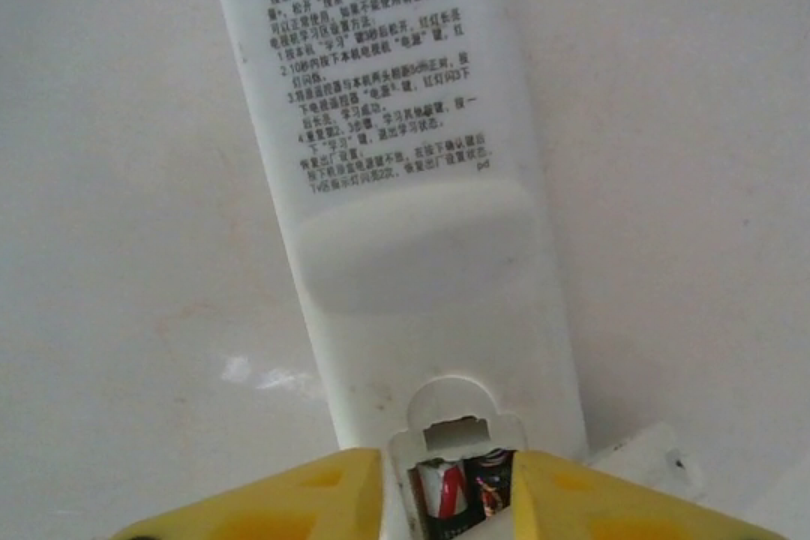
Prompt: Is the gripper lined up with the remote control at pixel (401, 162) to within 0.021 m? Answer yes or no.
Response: no

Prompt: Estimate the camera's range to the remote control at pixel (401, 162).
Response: about 0.10 m

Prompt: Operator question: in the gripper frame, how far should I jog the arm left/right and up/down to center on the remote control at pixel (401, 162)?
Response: left by 0.01 m, then up by 0.04 m

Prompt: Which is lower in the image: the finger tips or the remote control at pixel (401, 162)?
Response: the finger tips

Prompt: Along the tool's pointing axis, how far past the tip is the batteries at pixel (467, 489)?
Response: about 0.01 m

